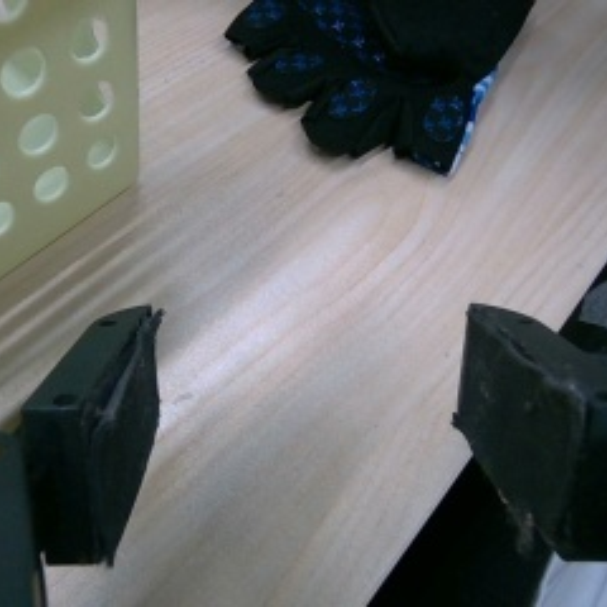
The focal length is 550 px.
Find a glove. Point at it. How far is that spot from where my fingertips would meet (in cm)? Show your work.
Where the fingertips would meet: at (315, 340), depth ≈ 11.4 cm
Glove: at (395, 92), depth ≈ 17.8 cm
Forward = object depth - fingertip depth = 17.8 - 11.4 = 6.4 cm
Right of the fingertips ≈ 3.2 cm
Down from the fingertips ≈ -7.6 cm
Total distance = sqrt(forward^2 + right^2 + down^2) = sqrt(6.4^2 + 3.2^2 + (-7.6)^2) = 10.4 cm
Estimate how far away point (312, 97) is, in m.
0.181
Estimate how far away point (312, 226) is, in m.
0.158
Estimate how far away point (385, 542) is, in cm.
11.9
